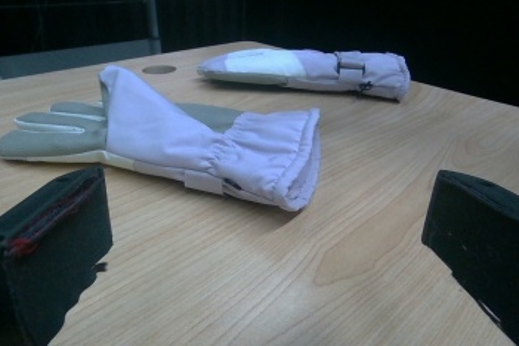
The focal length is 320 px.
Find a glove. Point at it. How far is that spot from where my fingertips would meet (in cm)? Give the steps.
Where the fingertips would meet: pixel (264, 190), depth: about 11.4 cm
Glove: pixel (373, 74), depth: about 36.5 cm
Forward = object depth - fingertip depth = 36.5 - 11.4 = 25.1 cm
Right of the fingertips: about 14.6 cm
Down from the fingertips: about -11.5 cm
Straight-line distance = sqrt(forward^2 + right^2 + down^2) = sqrt(25.1^2 + 14.6^2 + (-11.5)^2) = 31.2 cm
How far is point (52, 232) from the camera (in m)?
0.065
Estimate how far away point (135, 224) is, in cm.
19.3
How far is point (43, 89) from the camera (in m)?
0.399
